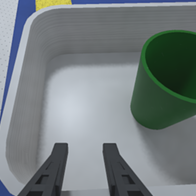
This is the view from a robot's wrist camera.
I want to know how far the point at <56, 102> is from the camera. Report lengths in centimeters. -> 19.6
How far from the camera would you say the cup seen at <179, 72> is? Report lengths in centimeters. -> 17.5
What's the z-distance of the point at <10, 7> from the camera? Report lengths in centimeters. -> 29.7
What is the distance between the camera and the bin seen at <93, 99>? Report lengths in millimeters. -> 202
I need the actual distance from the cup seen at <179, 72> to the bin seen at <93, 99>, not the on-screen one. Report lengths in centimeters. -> 10.0
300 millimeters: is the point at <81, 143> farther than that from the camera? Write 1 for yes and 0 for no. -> 0
